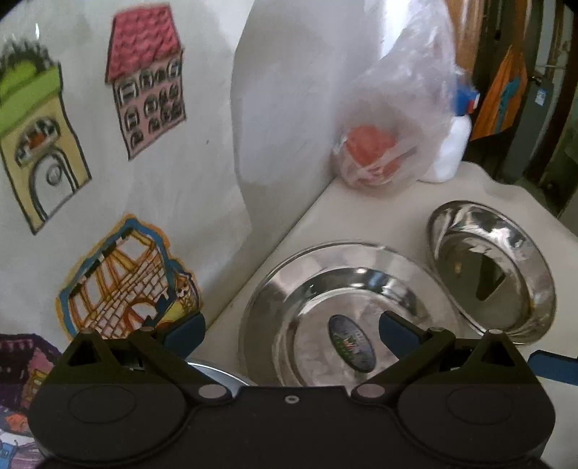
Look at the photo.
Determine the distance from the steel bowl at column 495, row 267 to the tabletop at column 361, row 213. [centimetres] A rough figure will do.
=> 16 centimetres.
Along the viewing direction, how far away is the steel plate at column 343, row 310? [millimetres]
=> 209 millimetres.
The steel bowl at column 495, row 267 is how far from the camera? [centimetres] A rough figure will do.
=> 22 centimetres.
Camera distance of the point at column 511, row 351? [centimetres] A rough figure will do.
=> 6 centimetres.
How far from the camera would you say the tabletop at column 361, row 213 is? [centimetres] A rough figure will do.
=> 28 centimetres.
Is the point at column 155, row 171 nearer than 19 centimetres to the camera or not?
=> Yes.
